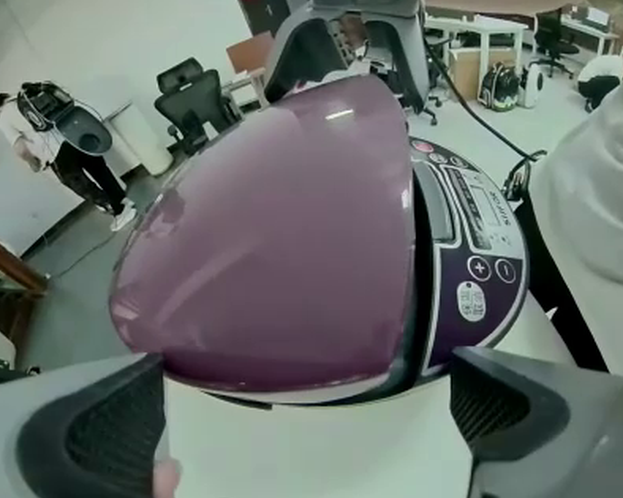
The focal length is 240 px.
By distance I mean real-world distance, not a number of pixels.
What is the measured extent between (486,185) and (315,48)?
0.698 feet

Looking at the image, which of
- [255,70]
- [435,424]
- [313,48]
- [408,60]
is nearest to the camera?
[408,60]

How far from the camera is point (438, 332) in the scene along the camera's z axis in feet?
0.353

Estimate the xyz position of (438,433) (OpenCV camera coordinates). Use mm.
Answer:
(150, 219, 224)

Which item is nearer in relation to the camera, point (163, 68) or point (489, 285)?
point (489, 285)

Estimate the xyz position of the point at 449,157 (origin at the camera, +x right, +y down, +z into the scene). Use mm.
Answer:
(123, -80, 185)

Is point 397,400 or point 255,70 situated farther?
point 255,70

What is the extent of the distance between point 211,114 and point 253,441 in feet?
6.751

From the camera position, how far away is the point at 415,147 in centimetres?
19.1

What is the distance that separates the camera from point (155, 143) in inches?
75.80

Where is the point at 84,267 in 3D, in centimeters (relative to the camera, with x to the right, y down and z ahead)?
(-202.8, 19.4, 164.2)

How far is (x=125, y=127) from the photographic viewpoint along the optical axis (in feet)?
5.391

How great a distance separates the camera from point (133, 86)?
166.0 cm

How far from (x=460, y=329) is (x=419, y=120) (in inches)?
91.31

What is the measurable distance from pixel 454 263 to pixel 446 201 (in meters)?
0.048

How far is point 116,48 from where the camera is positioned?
1.340 meters

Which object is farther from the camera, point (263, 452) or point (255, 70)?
point (255, 70)

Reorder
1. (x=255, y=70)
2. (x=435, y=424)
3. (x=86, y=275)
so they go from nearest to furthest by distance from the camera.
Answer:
1. (x=435, y=424)
2. (x=86, y=275)
3. (x=255, y=70)

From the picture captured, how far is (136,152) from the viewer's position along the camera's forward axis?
186.1cm

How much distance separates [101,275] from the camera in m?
1.513

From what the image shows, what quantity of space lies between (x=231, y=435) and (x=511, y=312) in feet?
1.170

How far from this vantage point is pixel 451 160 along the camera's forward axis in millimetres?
181

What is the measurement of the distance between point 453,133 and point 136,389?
225.9 cm
